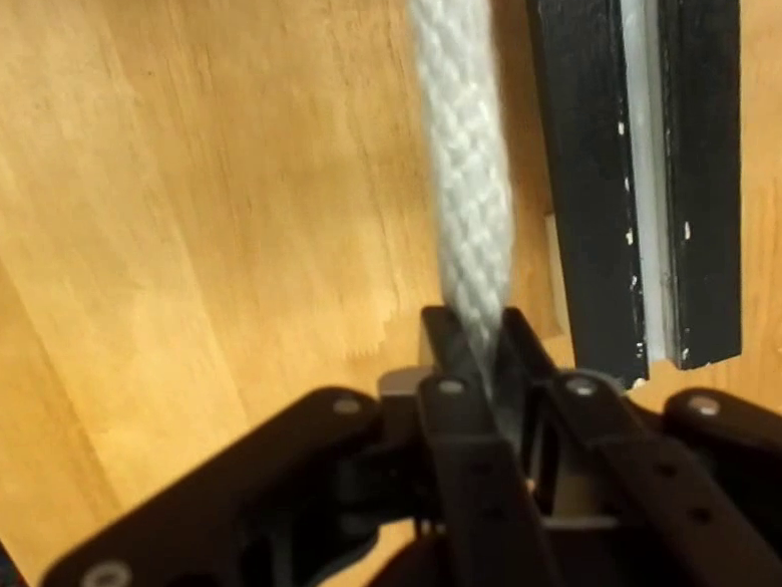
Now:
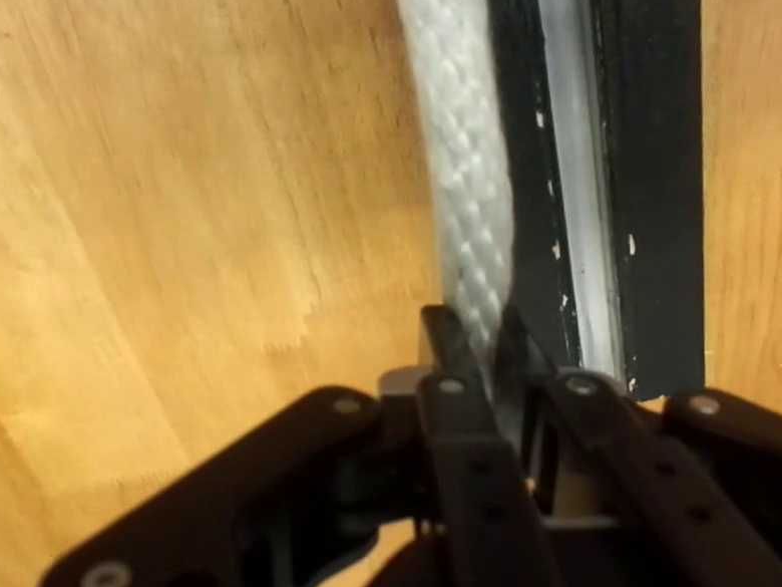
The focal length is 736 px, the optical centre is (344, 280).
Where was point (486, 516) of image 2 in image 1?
on the gripper
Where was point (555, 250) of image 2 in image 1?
[629, 237]
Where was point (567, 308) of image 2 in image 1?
[636, 288]
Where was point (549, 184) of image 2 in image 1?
[626, 180]
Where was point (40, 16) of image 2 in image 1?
[182, 59]
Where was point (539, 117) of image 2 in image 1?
[621, 126]
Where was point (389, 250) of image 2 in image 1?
hidden
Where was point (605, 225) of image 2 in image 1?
[662, 215]
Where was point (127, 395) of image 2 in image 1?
[214, 408]
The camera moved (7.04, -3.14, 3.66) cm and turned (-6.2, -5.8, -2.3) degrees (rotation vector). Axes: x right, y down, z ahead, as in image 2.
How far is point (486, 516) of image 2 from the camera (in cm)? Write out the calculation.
Same point in image 1: it moves with the camera, so can't triangulate
Estimated depth: about 8.8 cm
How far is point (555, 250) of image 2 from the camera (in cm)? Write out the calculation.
Same point in image 1: (629, 237)
Lens distortion: small
With the camera's turn undone = (629, 237) rotated by (6.2, 5.8, 2.3) degrees = (726, 166)
Disparity in x = 726 - 555 = 171 px
Pixels from centre = 726 - 344 = 382 px
Depth = (focal length * move right - pixels from centre * move ahead) / disparity = (736 * 7.04 - 382 * 3.66) / 171 = (5181.44 - 1398.12) / 171 = 3783.32 / 171 = 22.1 cm
